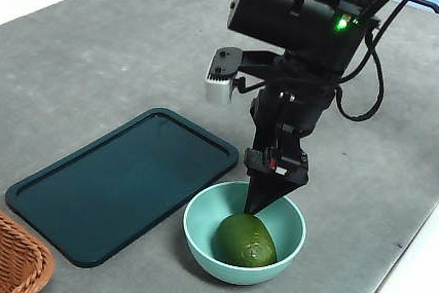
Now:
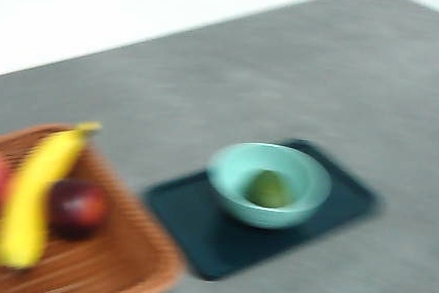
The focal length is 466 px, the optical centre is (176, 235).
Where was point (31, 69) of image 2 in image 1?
out of view
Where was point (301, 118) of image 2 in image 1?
[155, 87]
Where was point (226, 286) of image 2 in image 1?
[108, 269]
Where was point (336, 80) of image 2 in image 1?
[182, 44]
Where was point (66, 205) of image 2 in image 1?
out of view
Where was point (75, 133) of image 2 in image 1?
out of view
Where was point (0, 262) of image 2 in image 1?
out of view
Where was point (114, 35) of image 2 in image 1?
out of view
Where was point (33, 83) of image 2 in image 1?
out of view
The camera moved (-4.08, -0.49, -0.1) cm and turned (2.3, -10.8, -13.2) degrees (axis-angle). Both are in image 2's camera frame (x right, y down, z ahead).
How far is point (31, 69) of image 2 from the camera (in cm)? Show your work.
In image 1: out of view, so can't triangulate
Estimated depth: about 81.6 cm
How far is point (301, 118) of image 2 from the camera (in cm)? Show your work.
In image 1: (155, 87)
Lens distortion: small
Corrected for the turn = (155, 87) rotated by (-2.3, 10.8, 13.2) degrees = (275, 114)
Disparity in x = 275 - 301 = -26 px
Pixels from centre = 275 - 176 = 99 px
Depth = (focal length * move right - pixels from centre * move ahead) / disparity = (466 * (-4.08) - 99 * (-0.1)) / (-26) = (-1901.28 - (-9.9)) / (-26) = -1891.38 / (-26) = 72.7 cm
